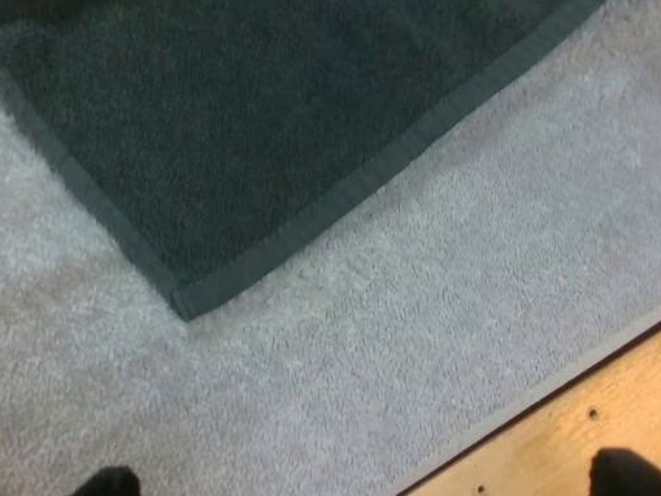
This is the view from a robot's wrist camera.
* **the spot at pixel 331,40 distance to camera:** 0.351 m
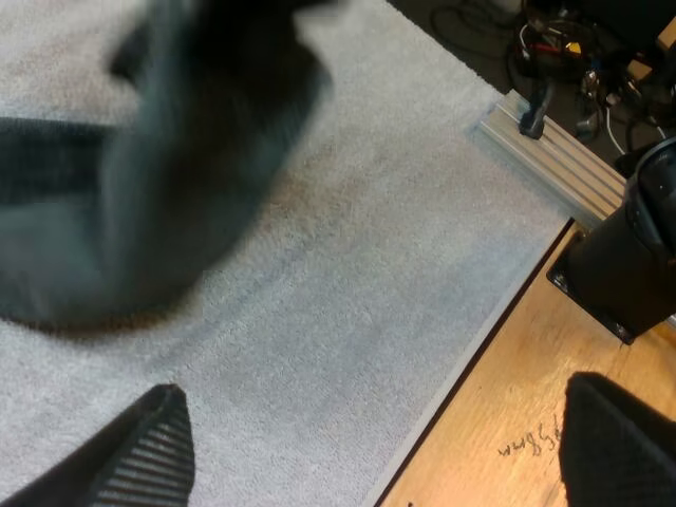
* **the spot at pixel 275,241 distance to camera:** 0.465 m
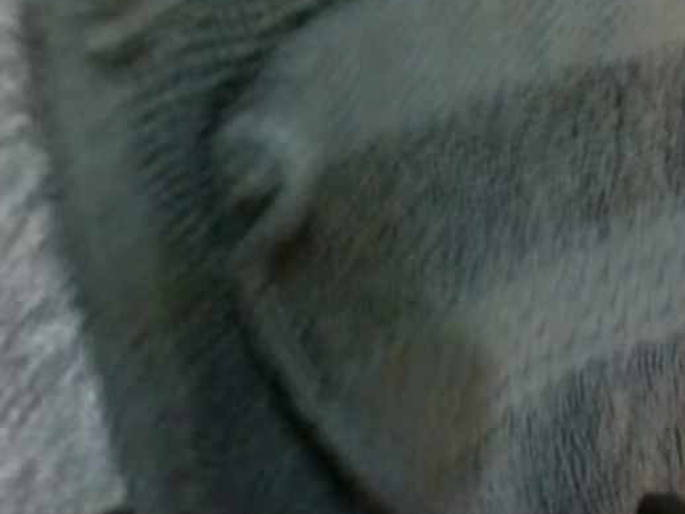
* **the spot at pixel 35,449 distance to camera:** 0.102 m
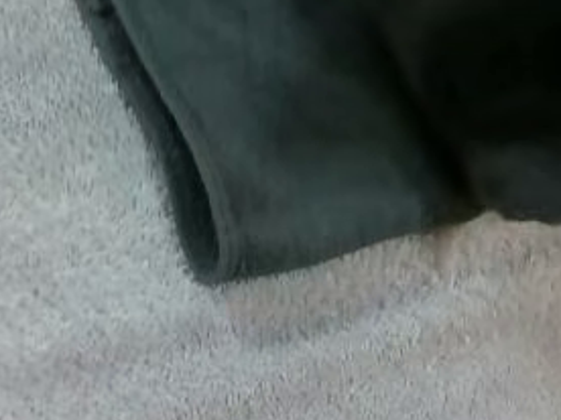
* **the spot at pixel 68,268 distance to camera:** 0.373 m
